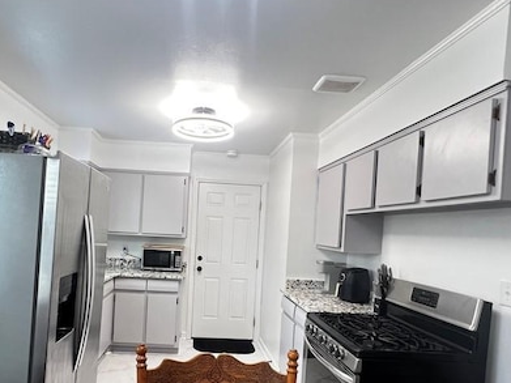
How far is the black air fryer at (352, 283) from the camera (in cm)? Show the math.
Endpoints: (355, 267), (355, 303)
Actual size ≈ 29.6 cm
Size in the image = 303 - 267 = 36 px
Focal length ≈ 380 px
Distance from the camera = focal length * actual size / size in the image = 380 * 29.6 / 36 = 312.4 cm
